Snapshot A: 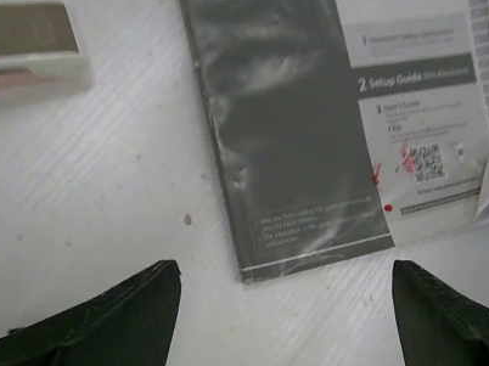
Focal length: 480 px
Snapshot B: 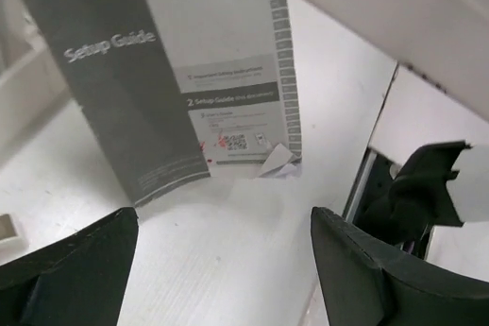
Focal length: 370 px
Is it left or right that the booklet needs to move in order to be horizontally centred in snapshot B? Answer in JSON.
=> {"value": "right"}
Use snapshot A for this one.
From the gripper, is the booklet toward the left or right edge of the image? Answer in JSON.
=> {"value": "right"}
